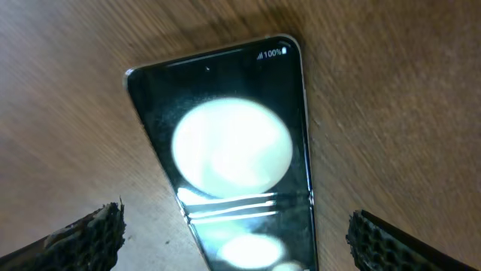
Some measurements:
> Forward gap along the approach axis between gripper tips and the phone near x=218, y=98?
29 mm.
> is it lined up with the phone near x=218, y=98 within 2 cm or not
No.
